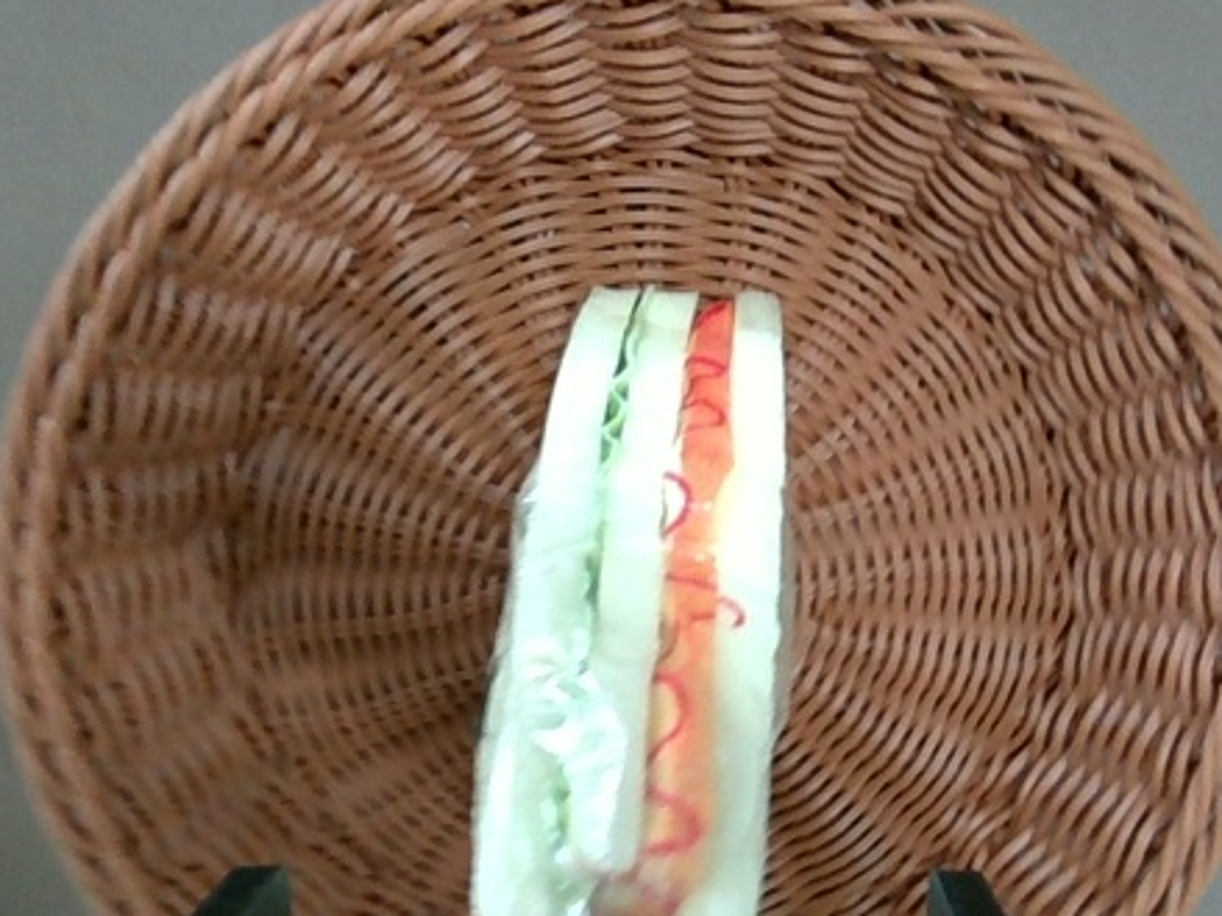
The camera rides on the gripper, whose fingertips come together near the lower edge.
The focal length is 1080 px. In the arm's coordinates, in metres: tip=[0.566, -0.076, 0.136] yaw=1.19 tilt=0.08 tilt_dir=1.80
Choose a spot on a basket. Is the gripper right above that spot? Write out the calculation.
Basket: pixel (290, 360)
Going straight down, the gripper lands at: (617, 853)
Offset right in the image ≈ -0.080 m
Offset up in the image ≈ 0.085 m
Image right, in the arm's axes = (cos(yaw), sin(yaw)) = (cos(1.19), sin(1.19)) = (0.372, 0.928)
Image up, in the arm's axes = (-sin(yaw), cos(yaw)) = (-0.928, 0.372)
Move = offset right × image right + offset up × image up = -0.080 × (0.372, 0.928) + 0.085 × (-0.928, 0.372) = (-0.109, -0.043) m
Target = tip + move = (0.566, -0.076) + (-0.109, -0.043) = (0.457, -0.119) m
Distance to move = √((-0.109)² + (-0.043)²) = 0.117 m
Lined up (within 0.02 m)? 0.117 ≥ 0.02, so no
